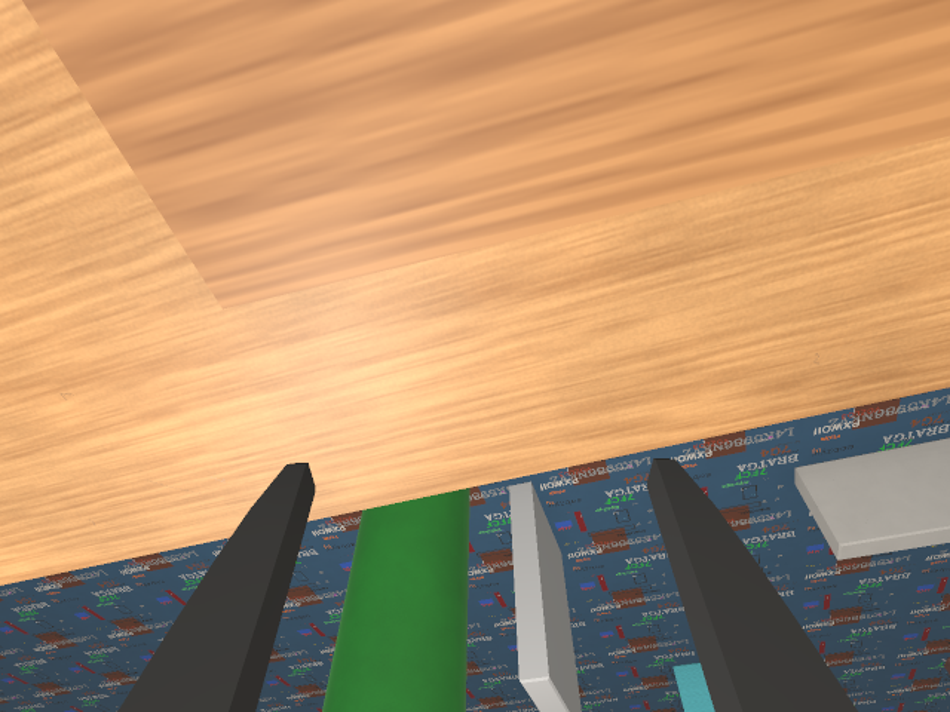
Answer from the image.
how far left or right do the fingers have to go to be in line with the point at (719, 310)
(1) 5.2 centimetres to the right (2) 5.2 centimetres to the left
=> 1
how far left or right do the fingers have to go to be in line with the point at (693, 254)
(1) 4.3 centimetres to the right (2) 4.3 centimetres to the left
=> 1
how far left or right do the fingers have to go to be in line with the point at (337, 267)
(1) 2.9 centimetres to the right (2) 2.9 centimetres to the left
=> 2
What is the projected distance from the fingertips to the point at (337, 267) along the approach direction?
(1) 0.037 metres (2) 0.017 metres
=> 2
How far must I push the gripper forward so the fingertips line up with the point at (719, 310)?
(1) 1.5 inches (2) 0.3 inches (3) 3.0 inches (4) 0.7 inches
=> 4
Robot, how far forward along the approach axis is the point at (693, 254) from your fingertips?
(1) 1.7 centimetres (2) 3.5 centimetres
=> 1
